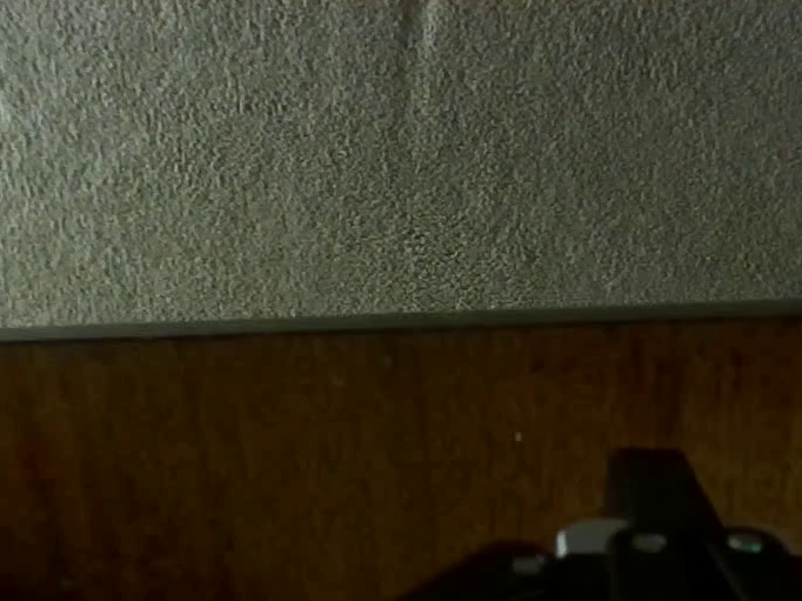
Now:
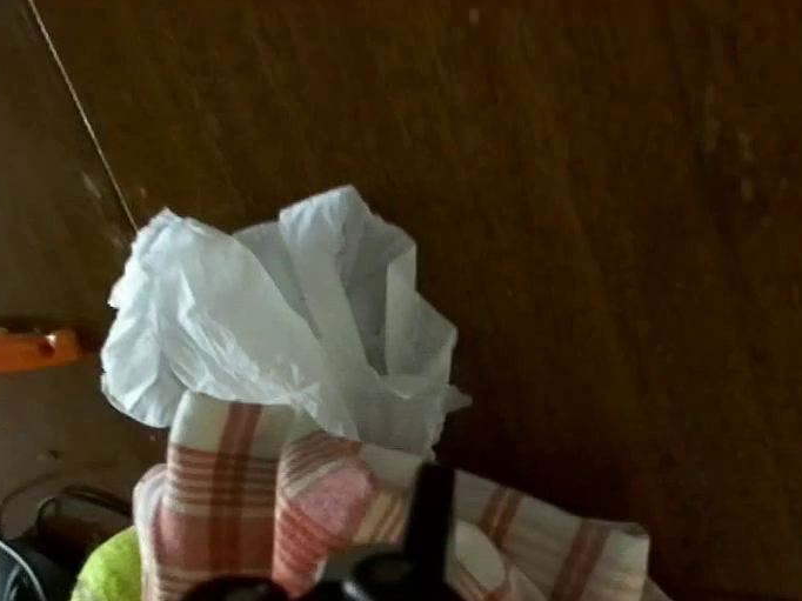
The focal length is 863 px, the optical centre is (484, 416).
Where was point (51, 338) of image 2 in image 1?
out of view
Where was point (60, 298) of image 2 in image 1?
out of view
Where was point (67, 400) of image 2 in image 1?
out of view
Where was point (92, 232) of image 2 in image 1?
out of view
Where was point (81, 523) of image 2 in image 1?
out of view
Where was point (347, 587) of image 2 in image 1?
on the gripper
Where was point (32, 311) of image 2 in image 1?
out of view
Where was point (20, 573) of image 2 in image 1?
out of view
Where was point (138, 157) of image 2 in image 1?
out of view
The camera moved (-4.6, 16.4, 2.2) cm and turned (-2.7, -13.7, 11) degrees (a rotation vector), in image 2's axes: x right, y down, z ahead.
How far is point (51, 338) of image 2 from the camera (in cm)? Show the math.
In image 1: out of view, so can't triangulate
Depth by eye ≈ 33.9 cm
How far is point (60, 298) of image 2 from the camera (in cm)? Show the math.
In image 1: out of view, so can't triangulate
Depth by eye ≈ 33.9 cm
